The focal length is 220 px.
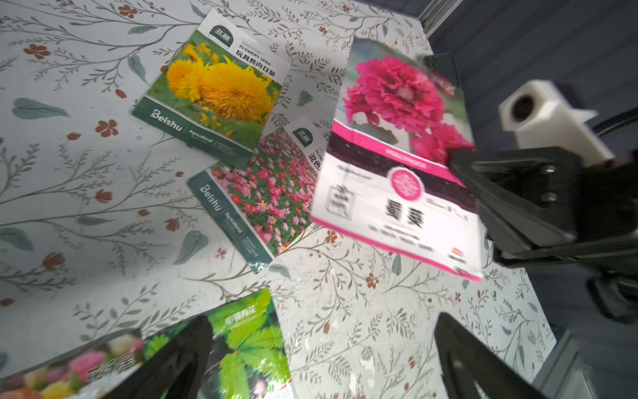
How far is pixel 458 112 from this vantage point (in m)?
0.19

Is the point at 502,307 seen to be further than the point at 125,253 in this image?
Yes

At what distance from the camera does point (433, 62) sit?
0.45 meters

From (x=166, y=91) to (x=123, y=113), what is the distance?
0.145ft

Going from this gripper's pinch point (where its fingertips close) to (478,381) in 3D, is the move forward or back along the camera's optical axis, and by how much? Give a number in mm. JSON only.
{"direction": "back", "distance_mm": 26}

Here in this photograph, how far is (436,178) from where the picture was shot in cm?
15.3

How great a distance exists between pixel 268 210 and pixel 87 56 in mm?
217

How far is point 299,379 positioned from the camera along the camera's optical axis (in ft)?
0.72

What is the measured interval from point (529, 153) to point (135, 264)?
0.31 m

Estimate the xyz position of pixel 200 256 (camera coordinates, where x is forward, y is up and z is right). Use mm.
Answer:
(210, -50, -111)

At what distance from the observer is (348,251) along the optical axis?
28.1 centimetres

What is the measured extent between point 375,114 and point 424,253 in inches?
3.75

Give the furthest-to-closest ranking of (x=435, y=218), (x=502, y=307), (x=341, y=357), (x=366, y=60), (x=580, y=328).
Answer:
(x=580, y=328), (x=502, y=307), (x=341, y=357), (x=366, y=60), (x=435, y=218)

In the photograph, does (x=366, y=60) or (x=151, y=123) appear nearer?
(x=366, y=60)

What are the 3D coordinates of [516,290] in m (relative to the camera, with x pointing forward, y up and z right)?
(0.420, -0.161, 0.373)

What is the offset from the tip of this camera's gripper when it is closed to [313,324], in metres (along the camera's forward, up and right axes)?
(0.144, -0.074, -0.006)

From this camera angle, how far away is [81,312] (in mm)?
166

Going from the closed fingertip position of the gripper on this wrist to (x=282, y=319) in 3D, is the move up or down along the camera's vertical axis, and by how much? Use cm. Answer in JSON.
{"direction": "down", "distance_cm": 6.4}

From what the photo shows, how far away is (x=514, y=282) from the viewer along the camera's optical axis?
42.4cm

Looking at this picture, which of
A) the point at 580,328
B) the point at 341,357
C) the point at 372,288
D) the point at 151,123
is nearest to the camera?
the point at 151,123

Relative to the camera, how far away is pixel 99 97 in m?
0.21

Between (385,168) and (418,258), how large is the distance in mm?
55

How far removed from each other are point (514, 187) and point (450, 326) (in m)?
0.13

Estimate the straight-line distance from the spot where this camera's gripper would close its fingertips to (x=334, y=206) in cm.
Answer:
5.8

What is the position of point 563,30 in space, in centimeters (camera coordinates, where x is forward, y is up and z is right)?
(39.7, 28.3, 43.5)

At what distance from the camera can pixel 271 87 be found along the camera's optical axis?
0.963 ft

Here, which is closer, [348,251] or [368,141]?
[368,141]
